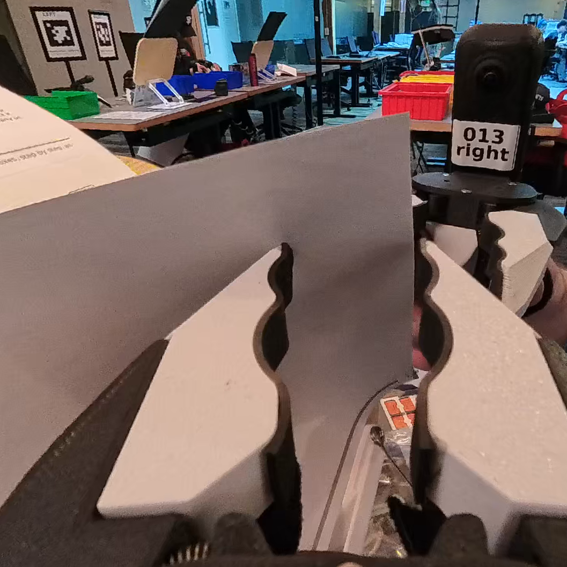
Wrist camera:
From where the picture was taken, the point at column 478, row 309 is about 9.5 cm away.
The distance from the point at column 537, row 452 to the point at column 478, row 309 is 3.9 cm.
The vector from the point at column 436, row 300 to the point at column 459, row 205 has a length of 15.0 cm.
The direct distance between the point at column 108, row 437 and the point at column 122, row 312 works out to 7.2 cm.
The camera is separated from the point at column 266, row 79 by 368.3 cm.
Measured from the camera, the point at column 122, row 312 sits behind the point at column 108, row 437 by 6.7 cm.
